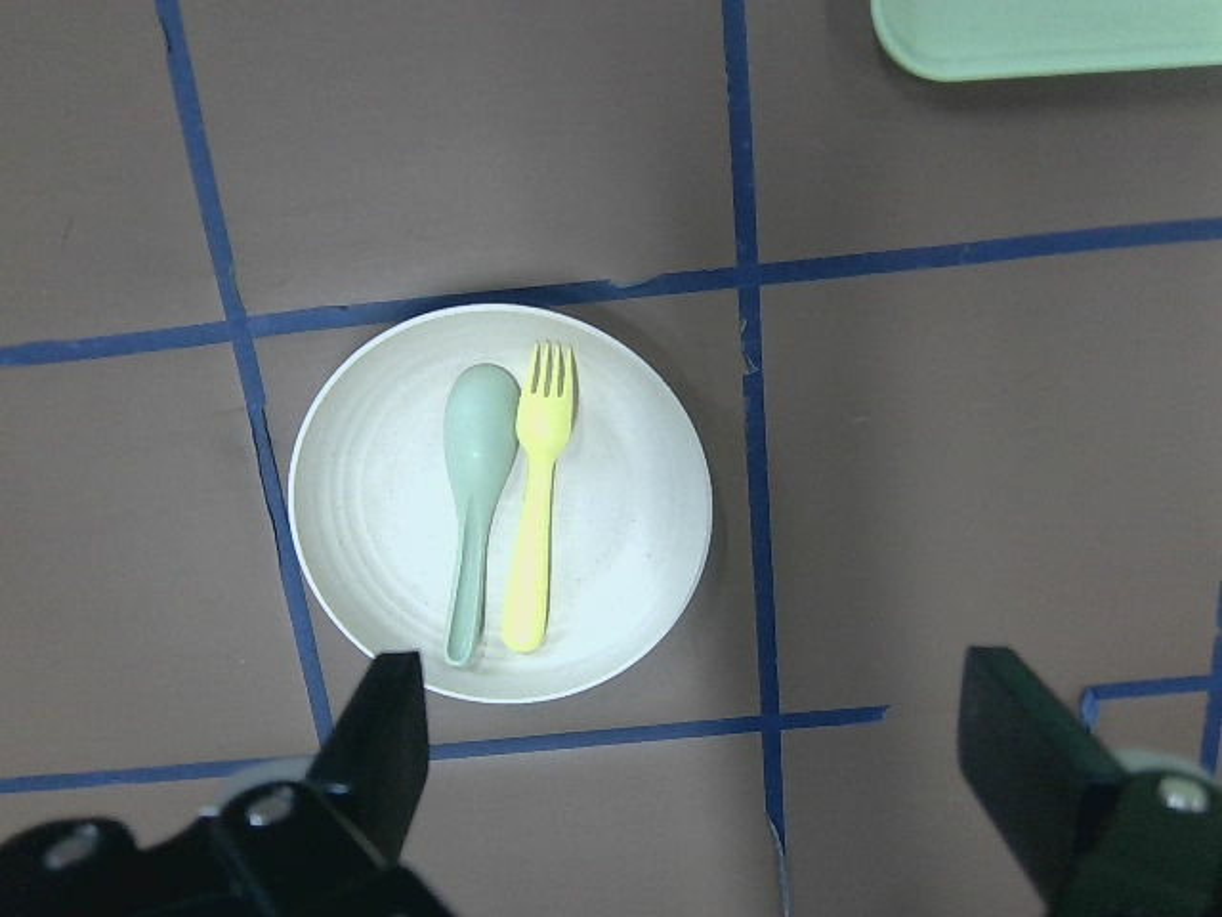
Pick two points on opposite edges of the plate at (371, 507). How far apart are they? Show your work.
Actual size ≈ 20.0 cm
Opposite edges: (311, 407), (690, 597)
Apparent size = √((690 - 311)² + (597 - 407)²) = 424 px
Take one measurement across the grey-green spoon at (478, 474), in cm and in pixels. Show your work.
Actual size ≈ 15.1 cm
Opposite edges: (472, 658), (483, 364)
Apparent size = √((483 - 472)² + (658 - 364)²) = 294 px
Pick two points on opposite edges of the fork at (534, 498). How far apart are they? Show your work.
Actual size ≈ 15.7 cm
Opposite edges: (515, 650), (554, 344)
Apparent size = √((554 - 515)² + (650 - 344)²) = 308 px
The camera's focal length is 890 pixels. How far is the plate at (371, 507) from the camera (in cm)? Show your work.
Distance from the camera = focal length · actual size / apparent size = 890 · 20.0 / 424 = 42.0 cm
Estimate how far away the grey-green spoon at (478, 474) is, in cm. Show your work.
Distance from the camera = focal length · actual size / apparent size = 890 · 15.1 / 294 = 45.7 cm
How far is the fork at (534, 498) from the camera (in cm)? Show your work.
Distance from the camera = focal length · actual size / apparent size = 890 · 15.7 / 308 = 45.4 cm
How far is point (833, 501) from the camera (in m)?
0.448
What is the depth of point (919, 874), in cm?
51.1
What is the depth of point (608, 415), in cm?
43.2
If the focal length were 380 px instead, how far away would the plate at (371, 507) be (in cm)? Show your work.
Distance from the camera = focal length · actual size / apparent size = 380 · 20.0 / 424 = 17.9 cm
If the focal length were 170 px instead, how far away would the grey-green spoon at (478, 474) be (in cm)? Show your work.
Distance from the camera = focal length · actual size / apparent size = 170 · 15.1 / 294 = 8.7 cm
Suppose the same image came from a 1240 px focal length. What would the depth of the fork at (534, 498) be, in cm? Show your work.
Distance from the camera = focal length · actual size / apparent size = 1240 · 15.7 / 308 = 63.2 cm
